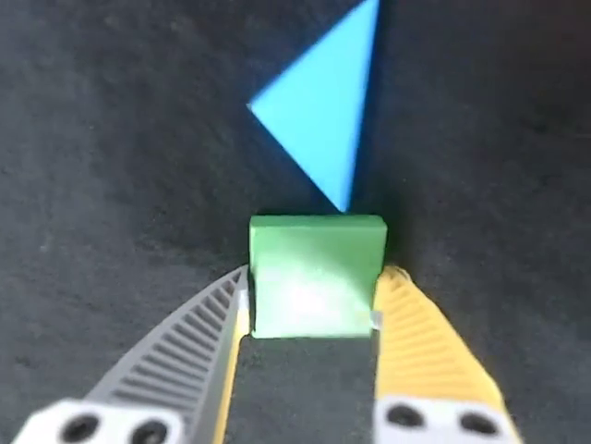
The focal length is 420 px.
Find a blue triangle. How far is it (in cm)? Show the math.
Position in the image: (310, 108)
Edge pixels: (263, 91), (363, 106)
Size in the image = √((363 - 263)² + (106 - 91)²) = 101 px
Actual size ≈ 2.7 cm
Depth = focal length × actual size / size in the image = 420 × 2.7 / 101 = 11.2 cm
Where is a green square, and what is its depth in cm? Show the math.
Position in the image: (315, 264)
Edge pixels: (253, 276), (378, 276)
Size in the image = 378 - 253 = 125 px
Actual size ≈ 3.6 cm
Depth = focal length × actual size / size in the image = 420 × 3.6 / 125 = 12.1 cm
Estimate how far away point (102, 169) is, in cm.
12.3
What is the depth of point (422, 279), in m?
0.131
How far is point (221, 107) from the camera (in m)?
0.113
